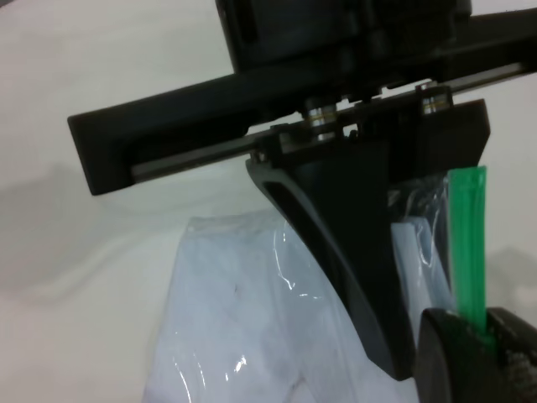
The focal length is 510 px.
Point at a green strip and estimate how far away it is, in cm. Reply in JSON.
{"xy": [468, 243], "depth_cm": 11.4}
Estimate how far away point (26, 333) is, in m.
0.363
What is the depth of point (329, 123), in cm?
12.6
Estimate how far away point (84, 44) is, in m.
0.565
